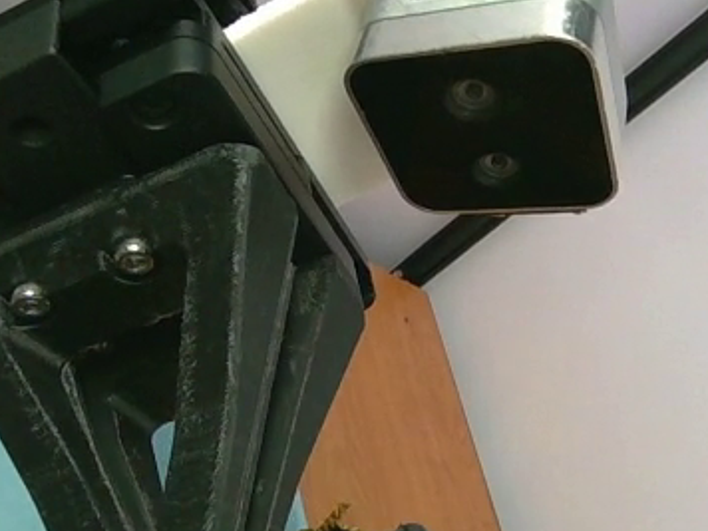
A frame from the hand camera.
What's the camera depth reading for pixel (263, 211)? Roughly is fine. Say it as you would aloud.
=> five inches
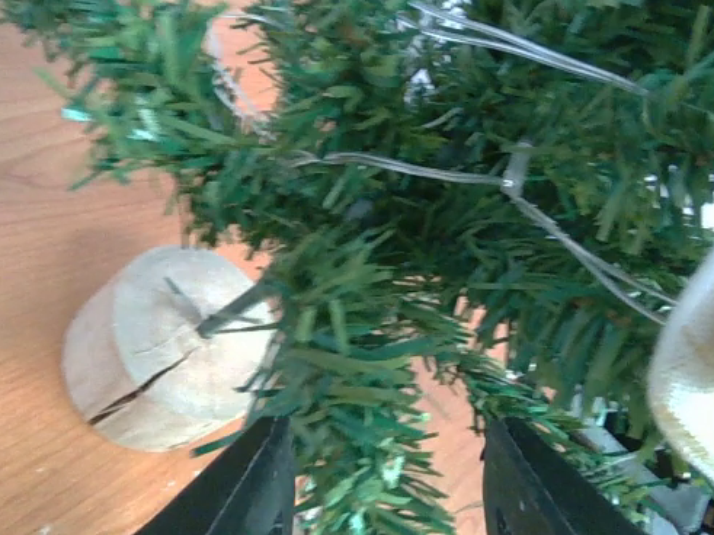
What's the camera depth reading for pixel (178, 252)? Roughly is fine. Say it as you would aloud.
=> twelve inches
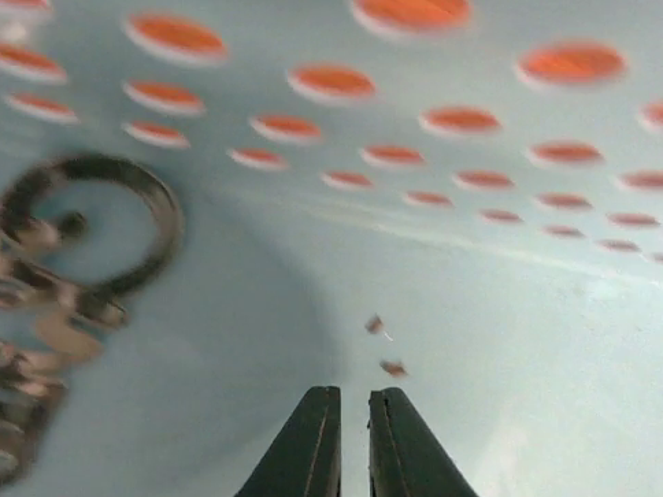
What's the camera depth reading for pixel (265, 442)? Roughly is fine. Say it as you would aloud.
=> four inches
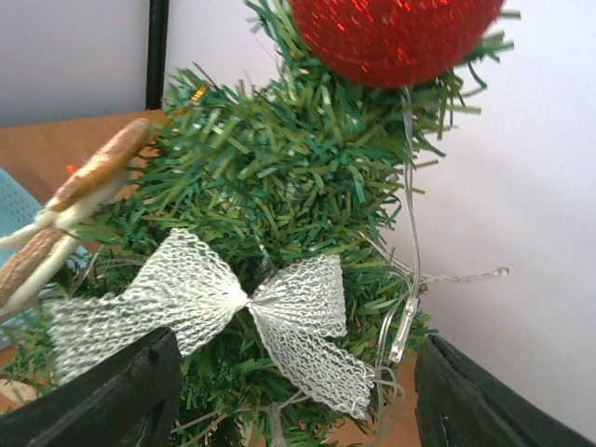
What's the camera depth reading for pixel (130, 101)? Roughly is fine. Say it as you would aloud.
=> thirty-three inches
